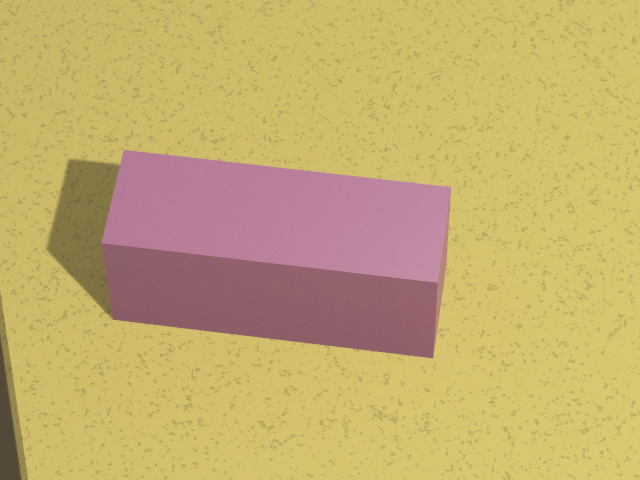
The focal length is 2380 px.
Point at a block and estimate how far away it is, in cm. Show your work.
Position in the image: (277, 253)
Edges: (104, 234), (444, 273)
Apparent span = √((444 − 104)² + (273 − 234)²) = 342 px
True span ≈ 9.9 cm
Depth = focal length × true span / apparent span = 2380 × 9.9 / 342 = 68.9 cm
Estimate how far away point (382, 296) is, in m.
0.684
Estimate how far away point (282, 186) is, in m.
0.693
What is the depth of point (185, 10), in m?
0.784
